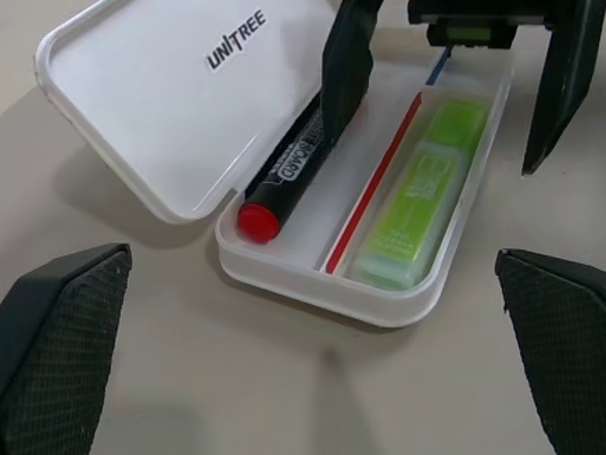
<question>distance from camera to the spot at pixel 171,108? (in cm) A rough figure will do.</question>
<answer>21 cm.</answer>
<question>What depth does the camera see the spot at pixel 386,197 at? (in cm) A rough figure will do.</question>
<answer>23 cm.</answer>
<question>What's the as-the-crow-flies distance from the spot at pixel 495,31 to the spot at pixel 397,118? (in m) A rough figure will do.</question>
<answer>0.07 m.</answer>
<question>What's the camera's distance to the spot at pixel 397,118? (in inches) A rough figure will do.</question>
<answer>11 in.</answer>
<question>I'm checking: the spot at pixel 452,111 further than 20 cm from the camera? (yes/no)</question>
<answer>Yes.</answer>
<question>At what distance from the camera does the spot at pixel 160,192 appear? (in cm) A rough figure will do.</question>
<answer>20 cm.</answer>
